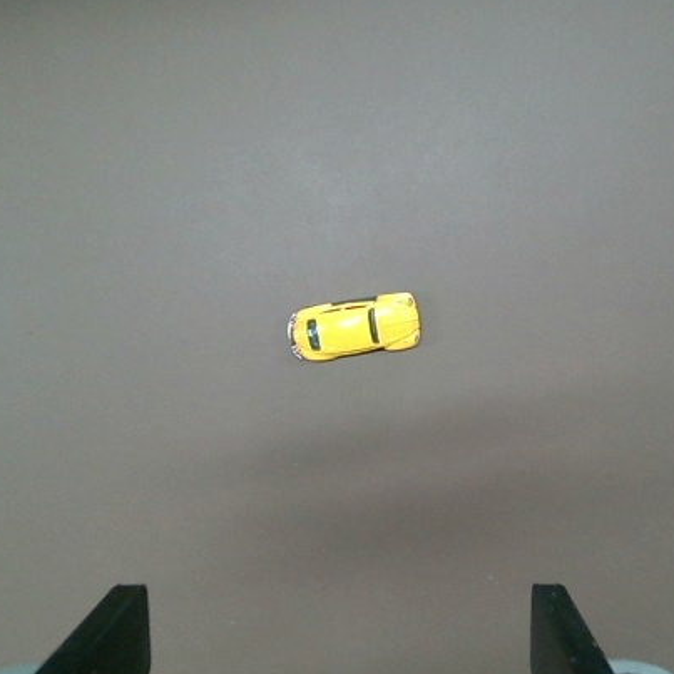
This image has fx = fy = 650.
1. The yellow beetle car: how wide? Use cm. Return JSON.
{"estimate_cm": 4.3}
2. depth of the yellow beetle car
Use cm. Return JSON.
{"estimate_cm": 53.3}
3. How much does the yellow beetle car measure along its longest side? Use cm. Return JSON.
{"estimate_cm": 11.2}
